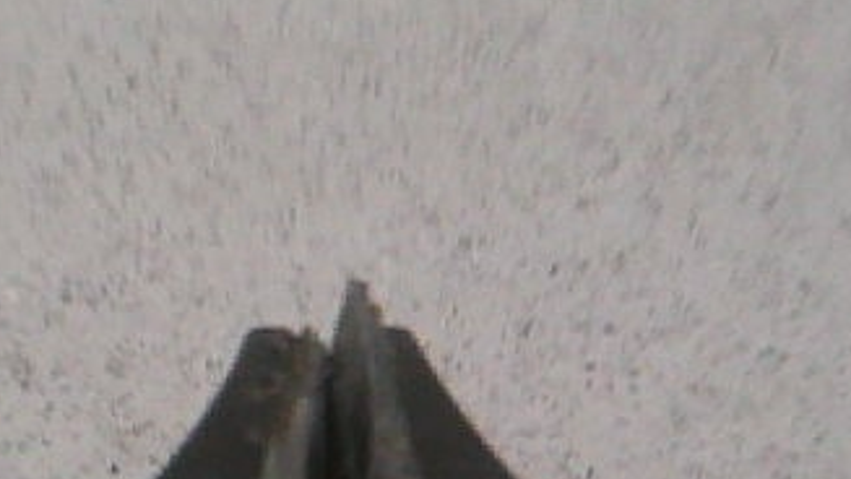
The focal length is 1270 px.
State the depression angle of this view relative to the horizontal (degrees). 55 deg
